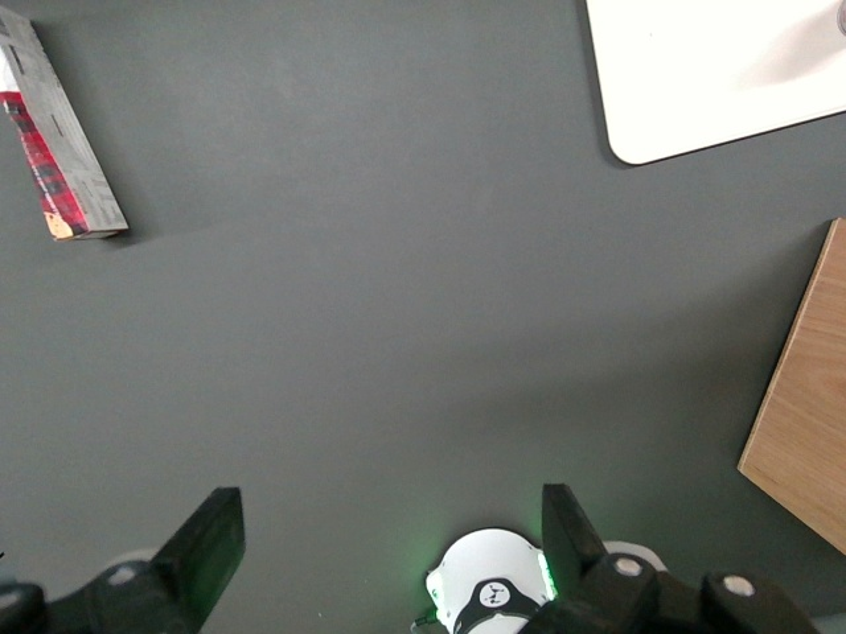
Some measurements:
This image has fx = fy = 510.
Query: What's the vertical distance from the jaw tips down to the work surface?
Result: The drop is 49 centimeters.
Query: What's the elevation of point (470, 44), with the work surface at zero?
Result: It's 0 centimeters up.
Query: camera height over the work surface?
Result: The camera is at 63 centimeters.
